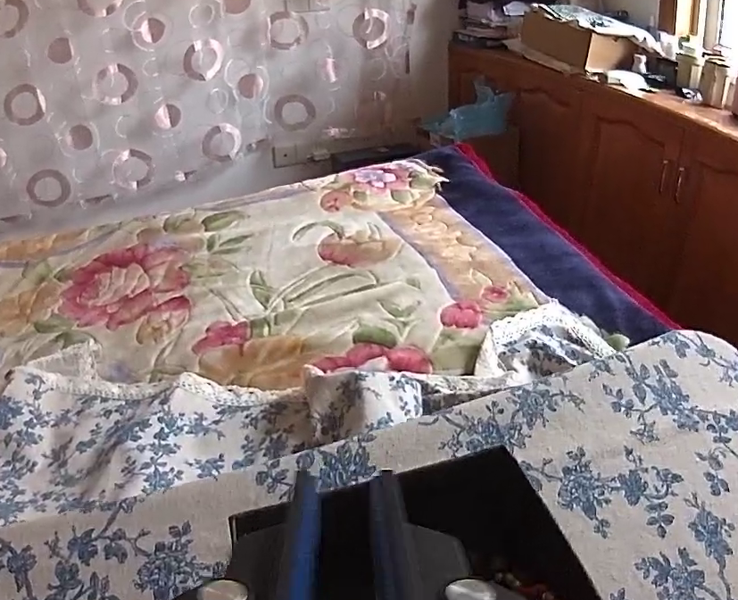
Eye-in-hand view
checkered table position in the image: can't see any checkered table
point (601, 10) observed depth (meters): 1.74
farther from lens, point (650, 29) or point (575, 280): point (650, 29)
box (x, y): (506, 504)
